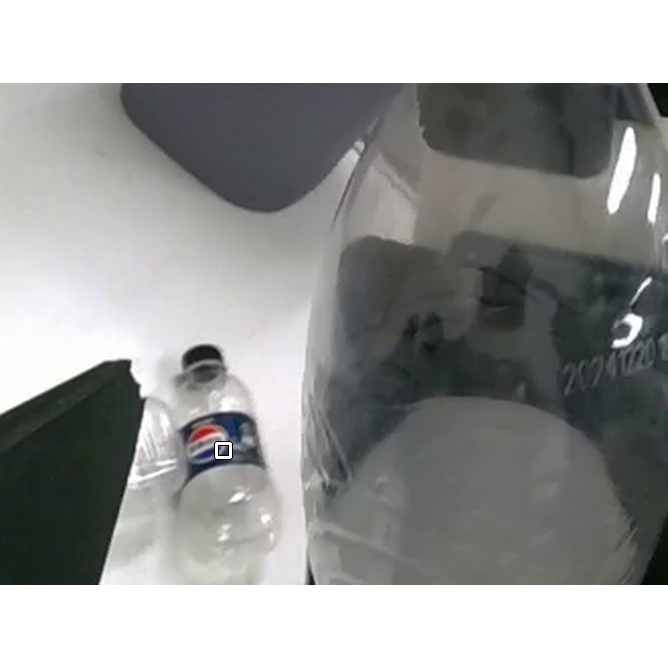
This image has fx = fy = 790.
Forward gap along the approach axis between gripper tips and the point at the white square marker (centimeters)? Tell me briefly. Around 15.6 centimetres forward.
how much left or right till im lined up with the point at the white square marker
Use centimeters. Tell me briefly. 10.6 centimetres to the left, roughly.
